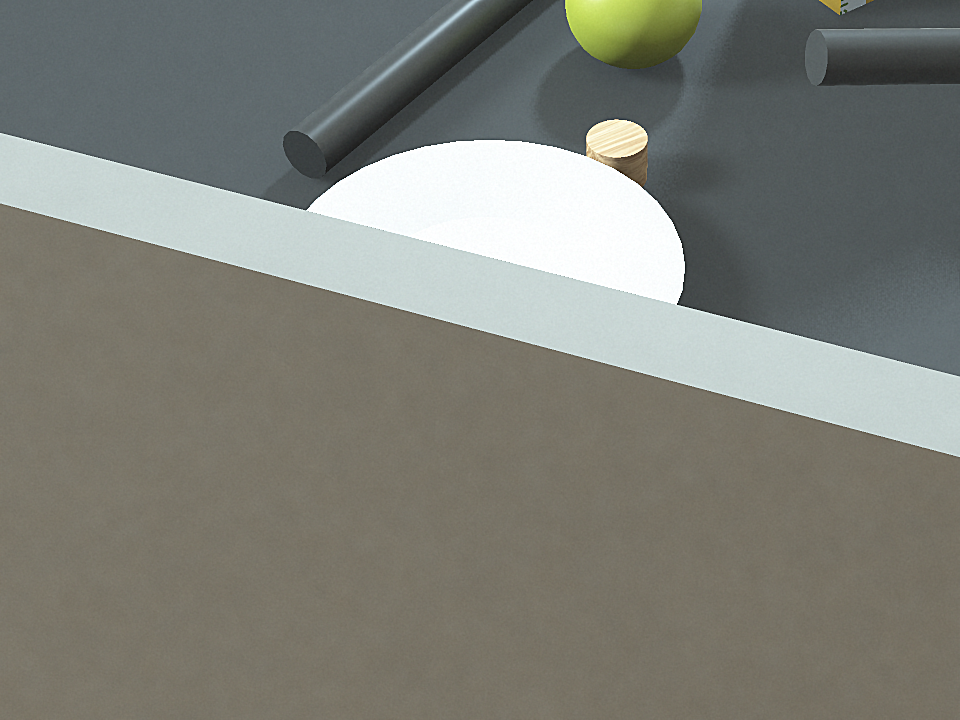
### Estimate the distance from the camera to the cylinder at pixel (620, 148).
1: 23.7 inches 2: 74.3 inches 3: 42.0 inches
3

### Which of the two, point (648, 41) or point (850, 56), is further from the camera?
1: point (850, 56) 2: point (648, 41)
2

### how far the cylinder at pixel (620, 148) from point (353, 123)
1: 18.8 inches 2: 9.4 inches 3: 4.7 inches
3

### What is the distance between the camera and point (353, 123)?
1: 170.7 inches 2: 21.5 inches 3: 42.8 inches 4: 85.5 inches
3

### Work out how far point (648, 41) is from point (831, 30).
1: 10.5 inches 2: 6.8 inches 3: 16.3 inches
2

